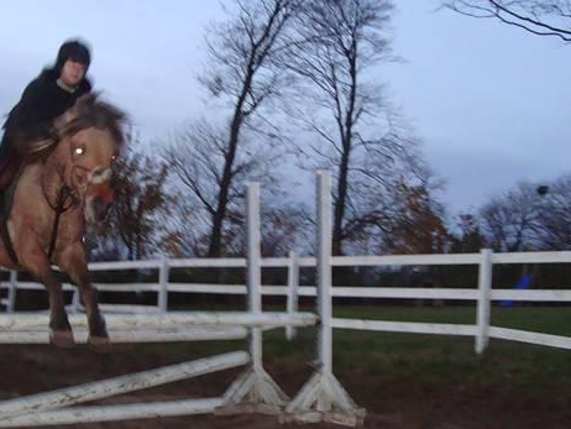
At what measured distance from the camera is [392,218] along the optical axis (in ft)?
71.7

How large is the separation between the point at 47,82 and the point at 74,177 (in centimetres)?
64

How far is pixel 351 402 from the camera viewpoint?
5.84 meters

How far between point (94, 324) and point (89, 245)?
1.38 m

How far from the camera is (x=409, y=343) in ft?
32.8

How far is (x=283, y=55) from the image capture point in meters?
20.5

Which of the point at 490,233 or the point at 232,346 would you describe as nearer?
the point at 232,346

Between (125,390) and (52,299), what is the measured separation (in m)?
1.03

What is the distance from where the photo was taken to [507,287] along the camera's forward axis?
26.8 meters

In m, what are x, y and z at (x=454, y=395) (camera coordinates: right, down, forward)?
(1.42, 1.53, 7.24)

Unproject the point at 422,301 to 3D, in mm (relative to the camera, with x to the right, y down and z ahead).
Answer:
(4138, 2634, 26081)

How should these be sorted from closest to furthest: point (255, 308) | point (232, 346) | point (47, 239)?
point (47, 239) → point (255, 308) → point (232, 346)

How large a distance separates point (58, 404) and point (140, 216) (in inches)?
402

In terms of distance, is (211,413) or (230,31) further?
(230,31)

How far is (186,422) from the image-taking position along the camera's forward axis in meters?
5.75

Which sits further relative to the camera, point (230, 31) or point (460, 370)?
point (230, 31)

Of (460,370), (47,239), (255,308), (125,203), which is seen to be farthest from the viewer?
(125,203)

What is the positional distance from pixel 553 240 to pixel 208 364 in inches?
1305

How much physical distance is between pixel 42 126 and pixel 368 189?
17812 millimetres

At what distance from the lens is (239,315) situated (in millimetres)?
5388

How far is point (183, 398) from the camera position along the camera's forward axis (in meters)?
6.85

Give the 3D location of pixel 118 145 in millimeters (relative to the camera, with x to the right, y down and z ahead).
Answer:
(-839, -347, 4222)

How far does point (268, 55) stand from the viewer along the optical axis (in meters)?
20.2
